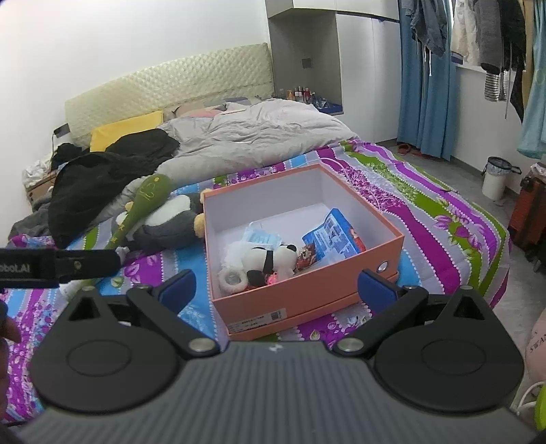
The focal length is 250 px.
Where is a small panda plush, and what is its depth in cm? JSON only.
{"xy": [260, 262], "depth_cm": 46.4}
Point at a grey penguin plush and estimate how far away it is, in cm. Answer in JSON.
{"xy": [175, 225], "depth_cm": 54.4}
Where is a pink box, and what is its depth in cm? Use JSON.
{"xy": [290, 202], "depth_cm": 66.8}
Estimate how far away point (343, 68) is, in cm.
172.6
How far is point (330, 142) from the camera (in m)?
1.002
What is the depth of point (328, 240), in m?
0.491
